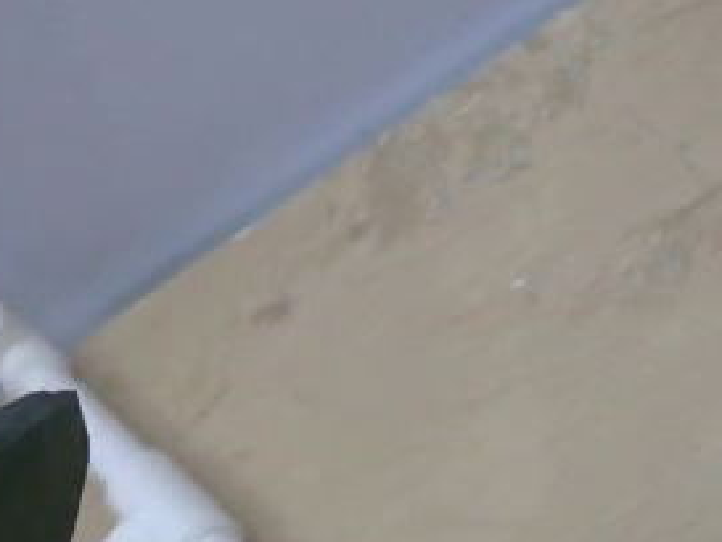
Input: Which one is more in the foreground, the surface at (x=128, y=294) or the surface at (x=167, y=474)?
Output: The surface at (x=167, y=474) is closest.
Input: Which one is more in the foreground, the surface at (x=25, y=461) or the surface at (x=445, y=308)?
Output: The surface at (x=25, y=461) is closest.
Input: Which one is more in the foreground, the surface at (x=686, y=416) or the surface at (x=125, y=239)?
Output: The surface at (x=686, y=416) is closest.
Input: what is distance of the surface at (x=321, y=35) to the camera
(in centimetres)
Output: It's 58.8 cm away.
